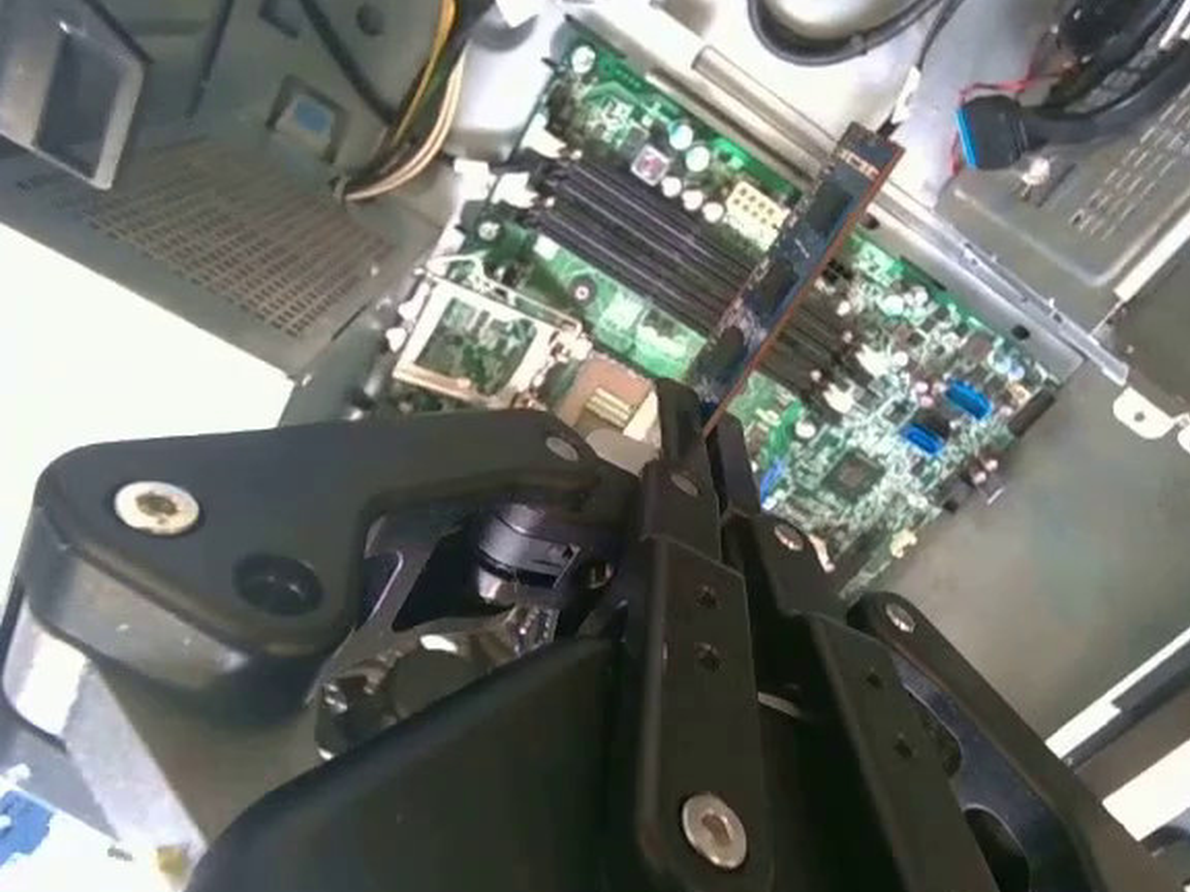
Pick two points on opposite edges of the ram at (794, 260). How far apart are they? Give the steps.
Real size ≈ 5.5 cm
Endpoints: (703, 397), (879, 136)
Apparent size = √((879 − 703)² + (397 − 136)²) = 315 px
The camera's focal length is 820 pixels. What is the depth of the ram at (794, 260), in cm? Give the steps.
Distance = focal length × real size / apparent size = 820 × 5.5 / 315 = 14.3 cm
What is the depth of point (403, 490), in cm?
8.8
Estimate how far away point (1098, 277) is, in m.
0.210
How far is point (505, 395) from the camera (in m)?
0.347
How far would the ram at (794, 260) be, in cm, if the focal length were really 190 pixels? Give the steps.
Distance = focal length × real size / apparent size = 190 × 5.5 / 315 = 3.3 cm
